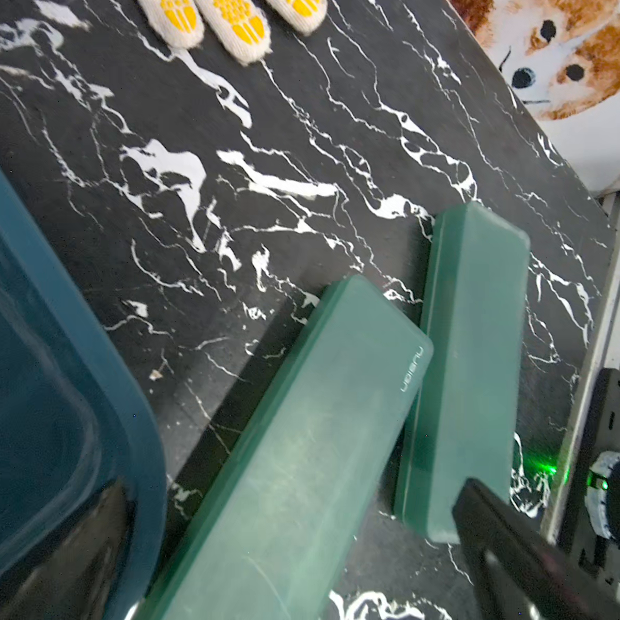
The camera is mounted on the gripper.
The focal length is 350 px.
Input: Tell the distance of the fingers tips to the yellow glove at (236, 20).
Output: Approx. 0.217 metres.
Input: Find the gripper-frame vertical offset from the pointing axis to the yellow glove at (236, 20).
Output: 0.131 metres up.
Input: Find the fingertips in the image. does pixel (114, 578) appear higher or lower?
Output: Lower.
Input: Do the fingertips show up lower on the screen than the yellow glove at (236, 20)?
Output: Yes.
